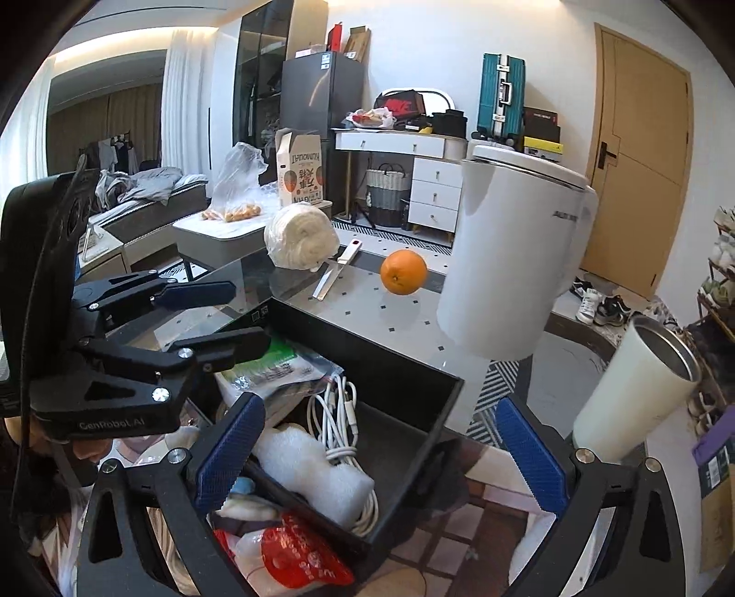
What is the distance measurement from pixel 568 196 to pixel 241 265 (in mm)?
494

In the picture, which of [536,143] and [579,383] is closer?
[579,383]

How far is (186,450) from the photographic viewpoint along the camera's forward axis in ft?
0.210

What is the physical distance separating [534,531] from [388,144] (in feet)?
6.659

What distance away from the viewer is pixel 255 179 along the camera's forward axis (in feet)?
3.295

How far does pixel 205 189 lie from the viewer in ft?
4.933

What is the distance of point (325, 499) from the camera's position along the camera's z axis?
124 mm

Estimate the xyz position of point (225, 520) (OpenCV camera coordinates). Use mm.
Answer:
(-105, 137, 132)

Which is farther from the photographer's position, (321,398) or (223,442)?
(321,398)

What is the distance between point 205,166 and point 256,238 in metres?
2.774

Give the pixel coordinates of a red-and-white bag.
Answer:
(285, 560)

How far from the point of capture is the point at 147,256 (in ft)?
4.113

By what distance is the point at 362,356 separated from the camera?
20.6cm

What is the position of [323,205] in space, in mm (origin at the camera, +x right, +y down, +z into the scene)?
(-258, -504, 1169)

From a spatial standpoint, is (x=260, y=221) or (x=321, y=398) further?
(x=260, y=221)

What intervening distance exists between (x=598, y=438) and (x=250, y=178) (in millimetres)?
1298

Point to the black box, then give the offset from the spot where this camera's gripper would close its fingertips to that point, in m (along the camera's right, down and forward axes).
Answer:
(404,368), offset (0.015, -0.002, 0.062)

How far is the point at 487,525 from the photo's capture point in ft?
0.497

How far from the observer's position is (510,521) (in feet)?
0.498
